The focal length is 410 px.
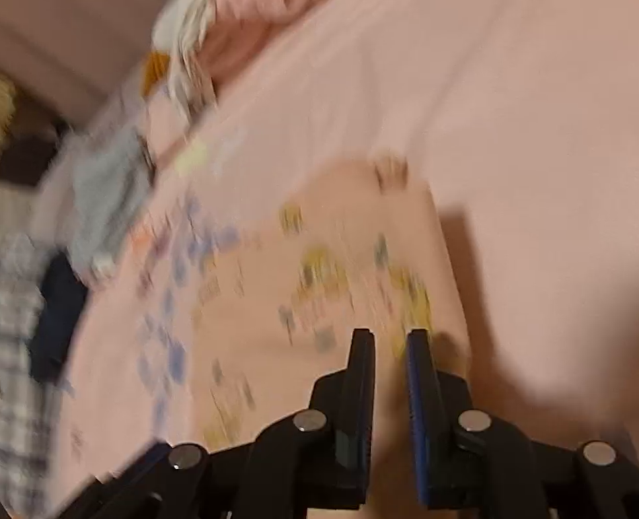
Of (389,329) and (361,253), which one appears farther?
(361,253)

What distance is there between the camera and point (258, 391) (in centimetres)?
17.7

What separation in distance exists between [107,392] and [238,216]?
312mm

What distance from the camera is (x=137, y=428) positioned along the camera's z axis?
0.341 meters

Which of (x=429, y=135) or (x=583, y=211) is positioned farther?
(x=429, y=135)

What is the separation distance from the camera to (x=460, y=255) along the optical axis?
0.158 metres

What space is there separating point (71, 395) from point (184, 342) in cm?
50.5

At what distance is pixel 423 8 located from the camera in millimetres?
260

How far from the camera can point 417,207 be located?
14.9cm

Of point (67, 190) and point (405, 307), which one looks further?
point (67, 190)

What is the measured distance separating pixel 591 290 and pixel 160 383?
1.104 feet

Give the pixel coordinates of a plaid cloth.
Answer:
(14,336)

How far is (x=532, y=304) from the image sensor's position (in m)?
0.127

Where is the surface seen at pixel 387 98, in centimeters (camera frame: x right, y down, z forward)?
(4.2, -10.4, 24.6)

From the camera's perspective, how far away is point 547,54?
0.157 metres

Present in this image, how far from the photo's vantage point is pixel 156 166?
2.179 ft

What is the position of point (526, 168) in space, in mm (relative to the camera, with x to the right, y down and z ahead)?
(83, -37, 148)

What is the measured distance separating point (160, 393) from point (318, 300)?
23.4 cm
